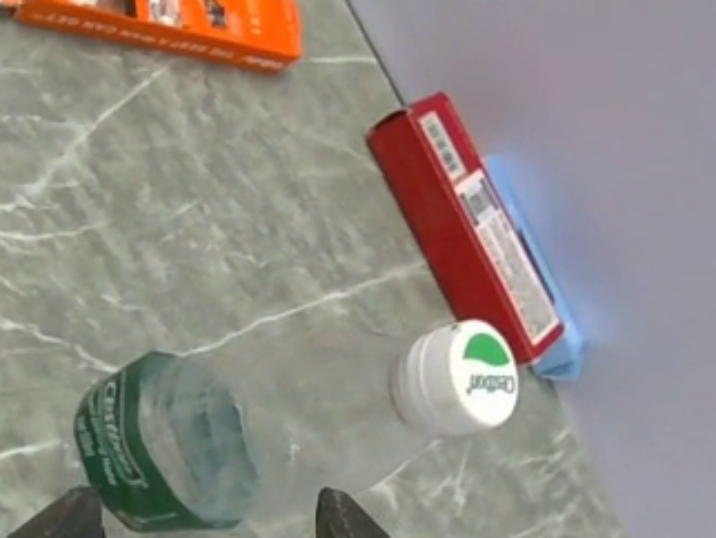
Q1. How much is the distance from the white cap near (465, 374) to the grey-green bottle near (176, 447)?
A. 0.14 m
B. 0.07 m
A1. A. 0.14 m

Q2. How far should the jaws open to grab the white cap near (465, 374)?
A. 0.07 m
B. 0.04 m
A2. B. 0.04 m

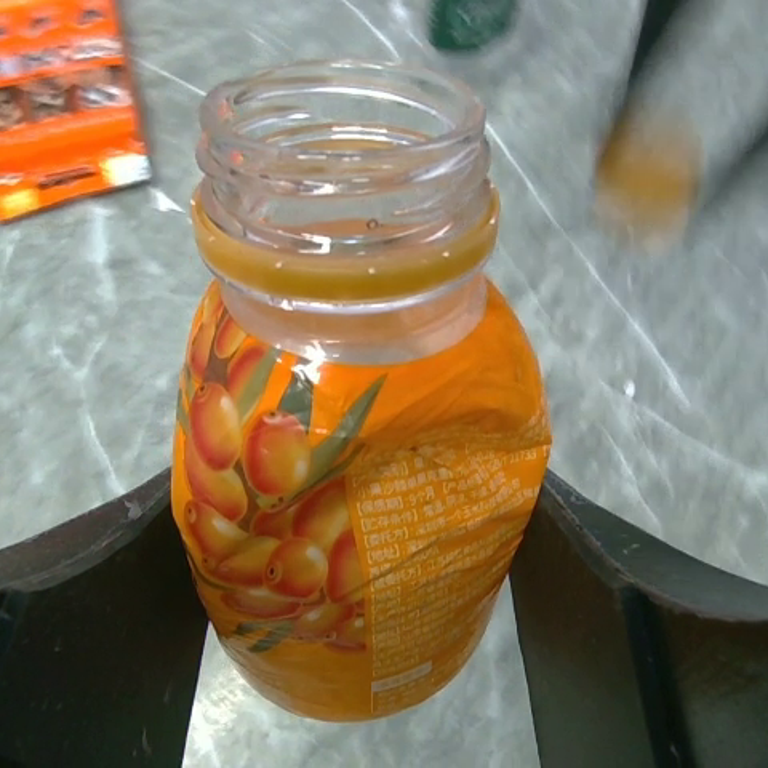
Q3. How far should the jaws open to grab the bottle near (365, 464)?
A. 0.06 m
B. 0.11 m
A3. A. 0.06 m

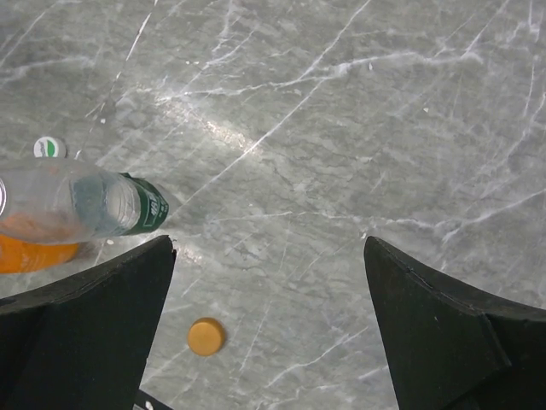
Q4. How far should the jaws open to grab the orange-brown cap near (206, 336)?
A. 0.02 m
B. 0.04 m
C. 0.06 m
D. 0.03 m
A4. B. 0.04 m

